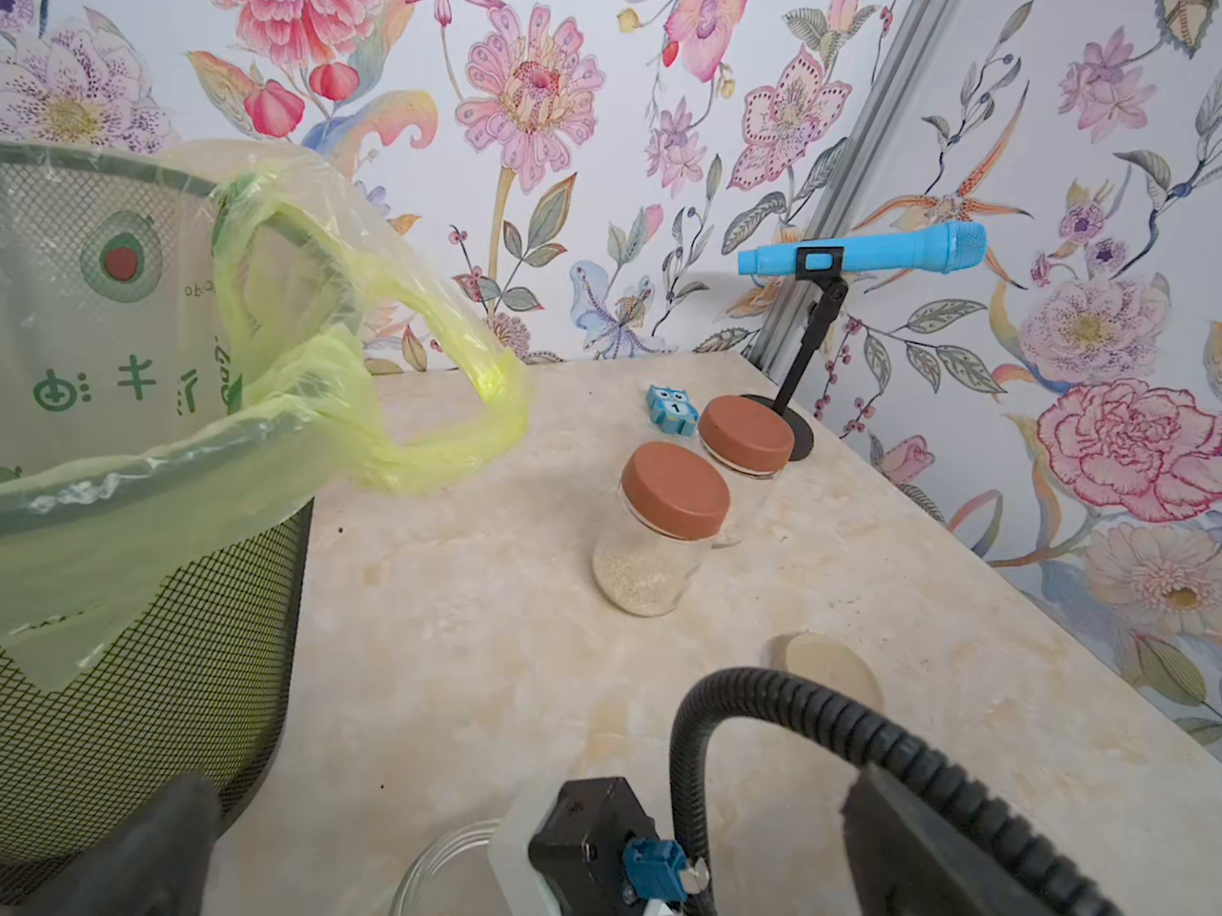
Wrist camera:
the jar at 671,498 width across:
7.7 centimetres
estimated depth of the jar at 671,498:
46.2 centimetres
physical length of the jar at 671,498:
13.1 centimetres
